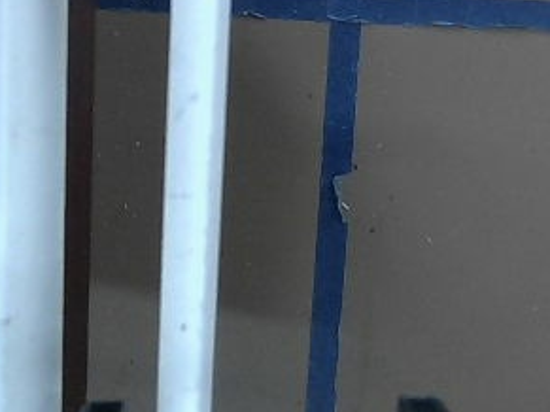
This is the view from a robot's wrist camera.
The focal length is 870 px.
<question>Let me know the depth of the point at (123, 120).</question>
<answer>30 centimetres.</answer>
<question>How far away from the viewer does the point at (261, 231) sit?</question>
<answer>30 centimetres.</answer>
<question>I want to know how far the point at (80, 6) is from the camera.</question>
<answer>15 centimetres.</answer>
<question>In this picture, how far from the camera is the point at (14, 6)?</question>
<answer>13 centimetres.</answer>
<question>How far away from the viewer does the point at (467, 167) sit?</question>
<answer>28 centimetres.</answer>
<question>What's the depth of the point at (446, 235) in this frame?</question>
<answer>29 centimetres.</answer>
